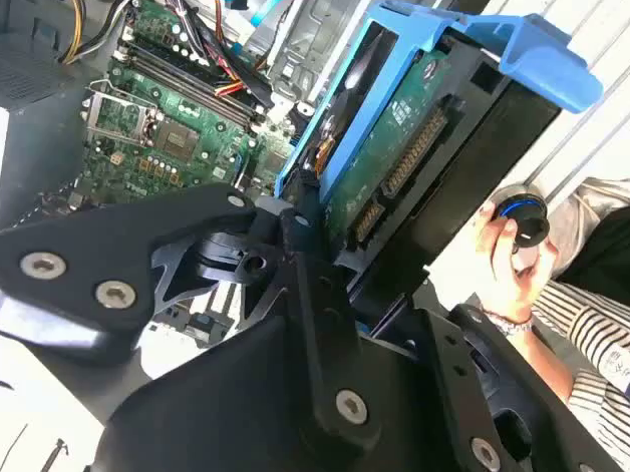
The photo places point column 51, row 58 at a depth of forty centimetres.
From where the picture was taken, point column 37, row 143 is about thirty-six centimetres away.
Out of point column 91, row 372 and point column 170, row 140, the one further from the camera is point column 170, row 140.
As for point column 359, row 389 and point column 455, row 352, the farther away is point column 455, row 352.
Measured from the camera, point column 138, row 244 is eight centimetres away.
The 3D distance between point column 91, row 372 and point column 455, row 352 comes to seven centimetres.
